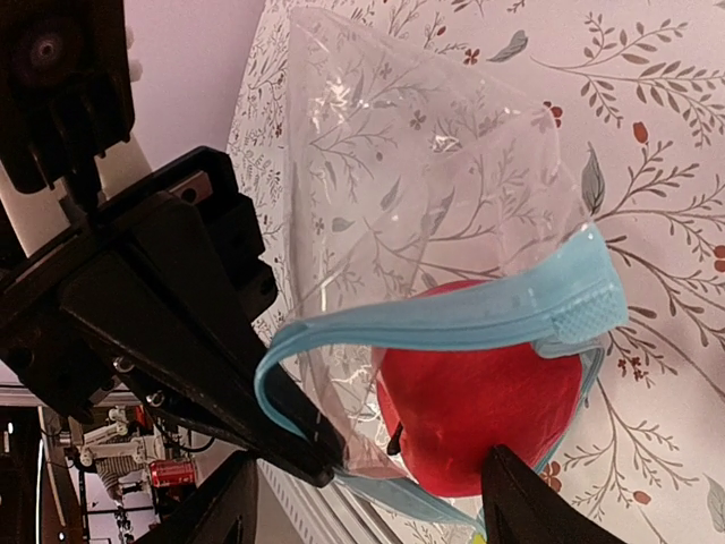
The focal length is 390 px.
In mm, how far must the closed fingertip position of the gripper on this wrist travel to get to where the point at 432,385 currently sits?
28

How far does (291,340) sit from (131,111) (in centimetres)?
6.3

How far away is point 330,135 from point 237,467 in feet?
0.952

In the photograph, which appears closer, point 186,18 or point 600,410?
point 600,410

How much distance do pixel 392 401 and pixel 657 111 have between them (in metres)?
0.151

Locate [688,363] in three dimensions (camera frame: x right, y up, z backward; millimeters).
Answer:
(121, -35, -106)

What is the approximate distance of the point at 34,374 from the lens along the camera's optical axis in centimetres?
8.1

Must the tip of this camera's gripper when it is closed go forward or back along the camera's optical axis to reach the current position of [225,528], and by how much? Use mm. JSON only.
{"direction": "back", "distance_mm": 23}

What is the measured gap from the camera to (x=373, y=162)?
26.9 centimetres

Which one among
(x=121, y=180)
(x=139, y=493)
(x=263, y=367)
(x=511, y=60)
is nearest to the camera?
(x=263, y=367)

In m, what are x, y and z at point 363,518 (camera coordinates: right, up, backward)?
(-0.001, -0.193, -0.259)

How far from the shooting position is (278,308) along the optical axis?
39.0cm

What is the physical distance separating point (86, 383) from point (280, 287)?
0.285m

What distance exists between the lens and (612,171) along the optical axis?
13.5 centimetres

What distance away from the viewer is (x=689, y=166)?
0.352ft

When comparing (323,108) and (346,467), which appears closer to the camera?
(346,467)

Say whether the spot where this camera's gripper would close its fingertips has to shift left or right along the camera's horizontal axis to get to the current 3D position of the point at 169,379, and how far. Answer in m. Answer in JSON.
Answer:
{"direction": "left", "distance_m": 0.045}

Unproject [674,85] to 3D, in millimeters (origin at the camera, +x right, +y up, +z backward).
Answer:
(125, 74, -108)

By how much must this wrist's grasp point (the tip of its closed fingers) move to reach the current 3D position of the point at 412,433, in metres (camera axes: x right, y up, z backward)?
(0.012, 0.006, -0.009)

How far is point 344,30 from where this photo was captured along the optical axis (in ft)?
0.994

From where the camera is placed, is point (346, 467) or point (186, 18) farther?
point (186, 18)

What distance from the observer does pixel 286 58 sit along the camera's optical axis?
1.395 feet

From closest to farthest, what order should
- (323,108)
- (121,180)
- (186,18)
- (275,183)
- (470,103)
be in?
1. (121,180)
2. (470,103)
3. (323,108)
4. (275,183)
5. (186,18)

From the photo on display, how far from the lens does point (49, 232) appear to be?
91mm

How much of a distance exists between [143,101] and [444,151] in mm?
572

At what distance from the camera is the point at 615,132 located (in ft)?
0.435

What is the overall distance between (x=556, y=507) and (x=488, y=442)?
1.48 inches
